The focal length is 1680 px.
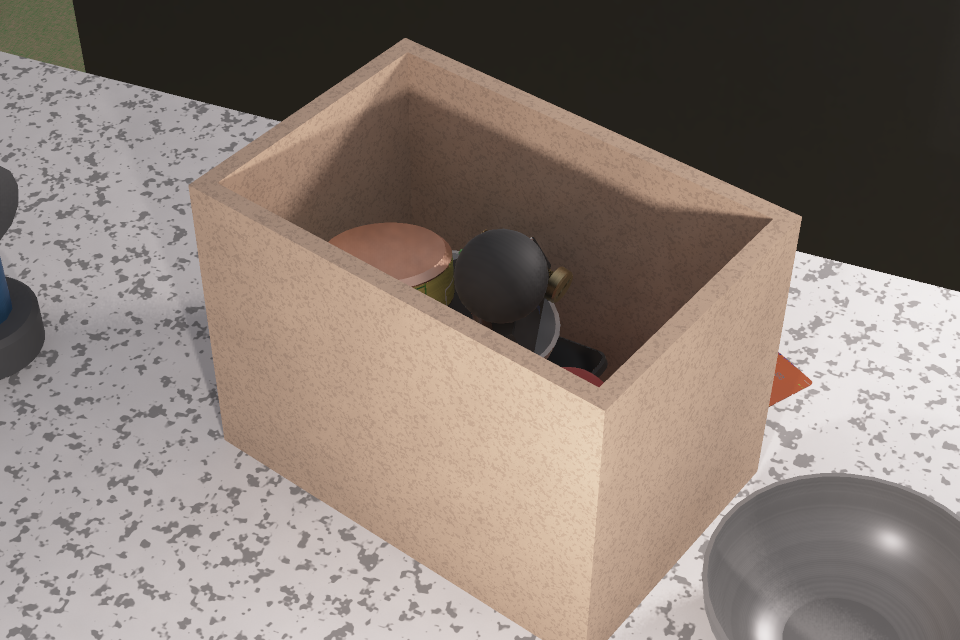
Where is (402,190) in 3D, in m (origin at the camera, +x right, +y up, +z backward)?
(-0.054, 0.090, -1.168)

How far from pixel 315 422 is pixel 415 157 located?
0.691 feet

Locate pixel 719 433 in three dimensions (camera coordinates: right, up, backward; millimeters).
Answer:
(146, -69, -1027)

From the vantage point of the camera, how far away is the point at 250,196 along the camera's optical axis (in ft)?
3.376

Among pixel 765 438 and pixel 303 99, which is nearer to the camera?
pixel 765 438

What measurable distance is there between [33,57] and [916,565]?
217.6 cm

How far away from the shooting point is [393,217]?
1.174m

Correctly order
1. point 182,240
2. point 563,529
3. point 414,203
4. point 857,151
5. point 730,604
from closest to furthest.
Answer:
point 563,529 → point 730,604 → point 414,203 → point 182,240 → point 857,151

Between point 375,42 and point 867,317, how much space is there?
2.425 ft

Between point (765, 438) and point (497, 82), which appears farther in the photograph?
point (765, 438)

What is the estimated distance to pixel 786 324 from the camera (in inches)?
48.53

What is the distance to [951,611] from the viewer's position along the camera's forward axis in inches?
40.07

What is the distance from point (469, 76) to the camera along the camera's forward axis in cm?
107.9

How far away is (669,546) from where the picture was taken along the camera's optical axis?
1043mm

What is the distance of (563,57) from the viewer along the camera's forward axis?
1709 millimetres

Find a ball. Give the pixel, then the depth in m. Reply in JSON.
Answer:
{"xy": [501, 276], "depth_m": 0.982}

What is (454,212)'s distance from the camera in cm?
116.0

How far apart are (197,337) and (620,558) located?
1.294 ft
